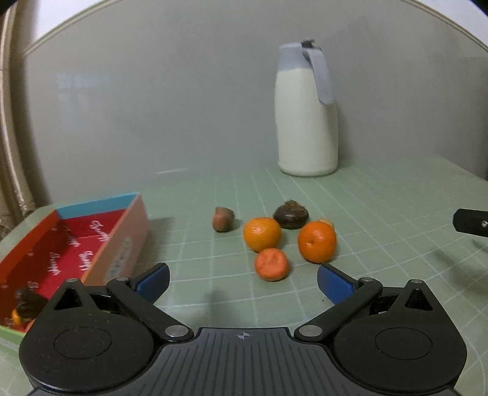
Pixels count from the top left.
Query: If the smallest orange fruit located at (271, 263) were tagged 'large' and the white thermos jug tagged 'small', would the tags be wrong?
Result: yes
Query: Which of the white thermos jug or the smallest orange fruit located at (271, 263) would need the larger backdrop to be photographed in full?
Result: the white thermos jug
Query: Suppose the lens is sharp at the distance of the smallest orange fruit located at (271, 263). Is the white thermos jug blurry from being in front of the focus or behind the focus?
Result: behind the focus
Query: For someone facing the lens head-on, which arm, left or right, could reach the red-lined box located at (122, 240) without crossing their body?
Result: right
